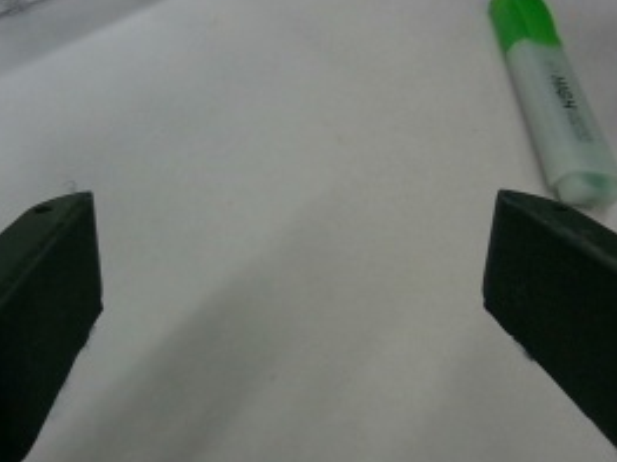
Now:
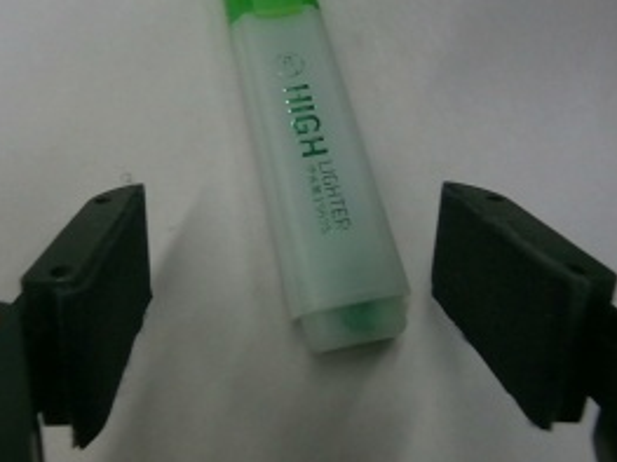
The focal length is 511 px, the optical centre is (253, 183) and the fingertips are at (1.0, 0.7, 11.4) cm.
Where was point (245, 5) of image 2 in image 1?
[523, 34]
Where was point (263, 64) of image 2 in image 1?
[537, 64]
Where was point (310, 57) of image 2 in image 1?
[563, 66]
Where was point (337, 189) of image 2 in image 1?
[584, 125]
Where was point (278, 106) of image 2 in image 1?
[546, 83]
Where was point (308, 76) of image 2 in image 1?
[563, 73]
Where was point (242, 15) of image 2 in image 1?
[521, 39]
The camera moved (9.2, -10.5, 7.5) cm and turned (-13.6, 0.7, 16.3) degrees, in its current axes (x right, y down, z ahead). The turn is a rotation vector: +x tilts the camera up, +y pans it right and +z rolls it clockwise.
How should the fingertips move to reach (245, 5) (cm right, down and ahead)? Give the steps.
Same point in image 1: (523, 34)
Lens distortion: small
Corrected for the turn = (523, 34) rotated by (13.6, -0.7, -16.3) degrees = (471, -189)
Parallax in x = 471 − 245 = 226 px
Pixels from centre = 471 − 253 = 218 px
Depth = (focal length × move right − pixels from centre × move ahead) ÷ parallax = (511 × 9.2 − 218 × 7.5) ÷ 226 = (4701.2 − 1635) ÷ 226 = 3066.2 ÷ 226 = 13.6 cm
Right of the camera = (x − centre x) × depth ÷ focal length = (245 − 253) × 13.6 ÷ 511 = -0.2 cm
Down from the camera = (y − centre y) × depth ÷ focal length = (5 − 183) × 13.6 ÷ 511 = -4.7 cm
Offset = (right, down, depth) − fingertips = (-0.2, -4.7, 13.6) − (1.0, 0.7, 11.4) = (-1.2, -5.4, 2.2) cm
Between the fingers? no
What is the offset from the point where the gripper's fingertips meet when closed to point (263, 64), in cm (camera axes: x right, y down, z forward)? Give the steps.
Same point in image 1: (537, 64)
Lens distortion: small
Corrected for the turn = (537, 64) rotated by (13.6, -0.7, -16.3) degrees = (492, -157)
Parallax in x = 492 − 263 = 229 px
Pixels from centre = 492 − 253 = 239 px
Depth = (focal length × move right − pixels from centre × move ahead) ÷ parallax = (511 × 9.2 − 239 × 7.5) ÷ 229 = (4701.2 − 1792.5) ÷ 229 = 2908.7 ÷ 229 = 12.7 cm
Right of the camera = (x − centre x) × depth ÷ focal length = (263 − 253) × 12.7 ÷ 511 = 0.2 cm
Down from the camera = (y − centre y) × depth ÷ focal length = (64 − 183) × 12.7 ÷ 511 = -3.0 cm
Offset = (right, down, depth) − fingertips = (0.2, -3.0, 12.7) − (1.0, 0.7, 11.4) = (-0.8, -3.7, 1.3) cm
Between the fingers? no
